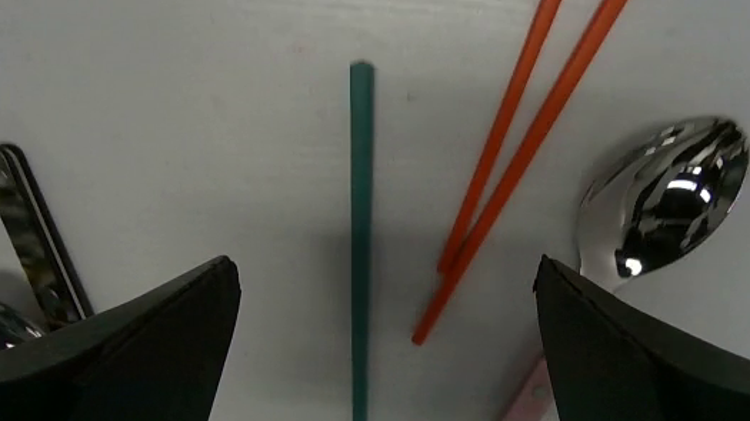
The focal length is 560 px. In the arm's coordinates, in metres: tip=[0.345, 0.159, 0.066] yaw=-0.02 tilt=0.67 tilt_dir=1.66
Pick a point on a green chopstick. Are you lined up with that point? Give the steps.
Green chopstick: at (360, 72)
Spot straight below the gripper: (404, 227)
Error right in the picture ~ -0.015 m
Error up in the picture ~ 0.053 m
Picture right, in the arm's axes = (cos(yaw), sin(yaw)) = (cos(-0.02), sin(-0.02)) = (1.000, -0.020)
Picture up, in the arm's axes = (-sin(yaw), cos(yaw)) = (0.020, 1.000)
Move = error right * picture right + error up * picture up = -0.015 * (1.000, -0.020) + 0.053 * (0.020, 1.000) = (-0.014, 0.053) m
Target = tip + move = (0.345, 0.159) + (-0.014, 0.053) = (0.331, 0.212) m
Distance to move = sqrt((-0.014)**2 + 0.053**2) = 0.055 m
Lined up (within 0.02 m)? 0.055 >= 0.02, so no
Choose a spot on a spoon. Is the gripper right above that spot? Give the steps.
Spoon: at (659, 201)
Spot straight below the gripper: (404, 227)
Error right in the picture ~ 0.078 m
Error up in the picture ~ 0.016 m
Picture right, in the arm's axes = (cos(yaw), sin(yaw)) = (cos(-0.02), sin(-0.02)) = (1.000, -0.020)
Picture up, in the arm's axes = (-sin(yaw), cos(yaw)) = (0.020, 1.000)
Move = error right * picture right + error up * picture up = 0.078 * (1.000, -0.020) + 0.016 * (0.020, 1.000) = (0.078, 0.014) m
Target = tip + move = (0.345, 0.159) + (0.078, 0.014) = (0.423, 0.173) m
Distance to move = sqrt(0.078**2 + 0.014**2) = 0.079 m
Lined up (within 0.02 m)? 0.079 >= 0.02, so no
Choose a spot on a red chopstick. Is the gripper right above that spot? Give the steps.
Red chopstick: at (573, 66)
Spot straight below the gripper: (404, 227)
Error right in the picture ~ 0.053 m
Error up in the picture ~ 0.055 m
Picture right, in the arm's axes = (cos(yaw), sin(yaw)) = (cos(-0.02), sin(-0.02)) = (1.000, -0.020)
Picture up, in the arm's axes = (-sin(yaw), cos(yaw)) = (0.020, 1.000)
Move = error right * picture right + error up * picture up = 0.053 * (1.000, -0.020) + 0.055 * (0.020, 1.000) = (0.054, 0.054) m
Target = tip + move = (0.345, 0.159) + (0.054, 0.054) = (0.399, 0.213) m
Distance to move = sqrt(0.054**2 + 0.054**2) = 0.076 m
Lined up (within 0.02 m)? 0.076 >= 0.02, so no
